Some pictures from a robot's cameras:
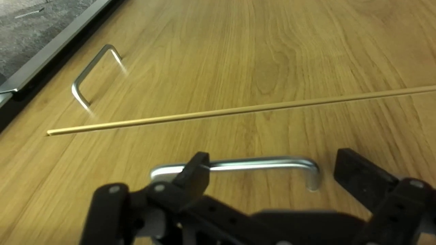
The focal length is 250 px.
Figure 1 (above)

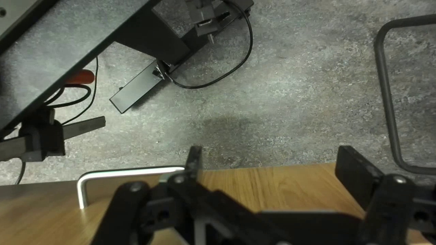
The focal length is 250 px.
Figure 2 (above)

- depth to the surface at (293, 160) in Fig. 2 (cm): 99
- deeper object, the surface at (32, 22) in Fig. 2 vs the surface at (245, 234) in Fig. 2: surface at (32, 22) in Fig. 2
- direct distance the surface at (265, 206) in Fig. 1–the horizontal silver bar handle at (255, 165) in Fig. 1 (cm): 3
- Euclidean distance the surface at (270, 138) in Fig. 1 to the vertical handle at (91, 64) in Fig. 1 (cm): 24
